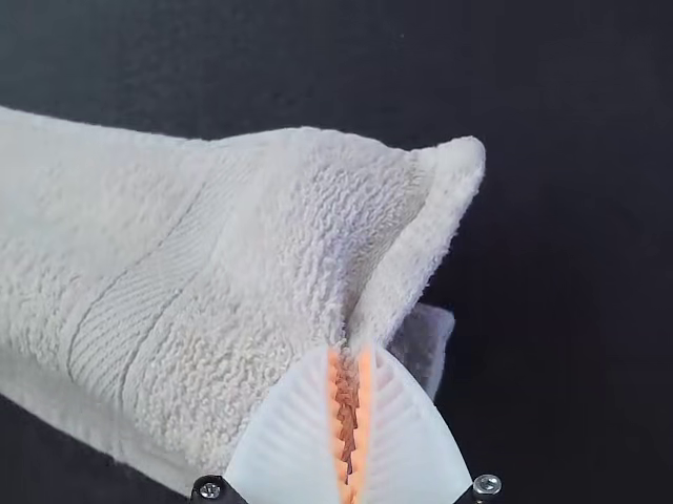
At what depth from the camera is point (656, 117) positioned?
197 millimetres

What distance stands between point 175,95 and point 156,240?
0.328ft

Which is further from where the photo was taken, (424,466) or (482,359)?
(482,359)

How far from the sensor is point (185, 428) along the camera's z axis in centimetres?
15.8

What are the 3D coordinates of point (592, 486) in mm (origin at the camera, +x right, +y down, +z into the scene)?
(81, 72, 159)

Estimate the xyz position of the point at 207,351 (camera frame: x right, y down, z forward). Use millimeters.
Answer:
(-40, 25, 163)

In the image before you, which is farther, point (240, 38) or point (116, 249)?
point (240, 38)

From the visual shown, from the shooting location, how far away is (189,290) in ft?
0.564

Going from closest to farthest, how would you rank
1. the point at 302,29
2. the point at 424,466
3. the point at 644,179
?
the point at 424,466, the point at 644,179, the point at 302,29

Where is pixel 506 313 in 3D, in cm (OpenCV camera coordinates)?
(5.3, 1.6, 18.5)

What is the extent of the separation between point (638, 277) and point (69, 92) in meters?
0.283

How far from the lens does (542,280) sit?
0.186 m

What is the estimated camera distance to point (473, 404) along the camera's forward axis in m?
0.177

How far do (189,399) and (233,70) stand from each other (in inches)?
6.06

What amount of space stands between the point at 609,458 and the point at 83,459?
0.194 meters

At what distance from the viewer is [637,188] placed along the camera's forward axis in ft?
0.620

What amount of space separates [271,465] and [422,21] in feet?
0.652

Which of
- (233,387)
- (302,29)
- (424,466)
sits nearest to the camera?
(424,466)

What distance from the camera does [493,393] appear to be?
0.581ft

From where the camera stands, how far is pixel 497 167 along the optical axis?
204 mm

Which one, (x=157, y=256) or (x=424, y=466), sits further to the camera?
(x=157, y=256)

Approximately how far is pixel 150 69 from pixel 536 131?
0.603 feet

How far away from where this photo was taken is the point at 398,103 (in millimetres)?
221
